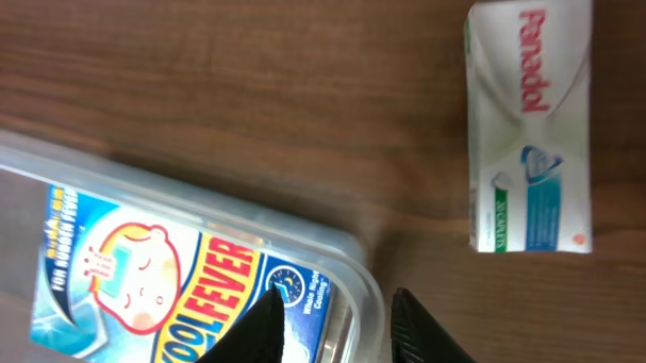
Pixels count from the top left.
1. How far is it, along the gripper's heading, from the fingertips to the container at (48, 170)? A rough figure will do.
15 centimetres
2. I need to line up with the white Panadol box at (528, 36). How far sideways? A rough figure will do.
9 centimetres to the right
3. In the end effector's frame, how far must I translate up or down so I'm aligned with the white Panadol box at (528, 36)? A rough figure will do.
7 centimetres up
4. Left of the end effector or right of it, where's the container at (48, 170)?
Left
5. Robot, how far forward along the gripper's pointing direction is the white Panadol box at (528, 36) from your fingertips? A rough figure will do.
10 centimetres
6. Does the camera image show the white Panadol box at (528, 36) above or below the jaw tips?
Above
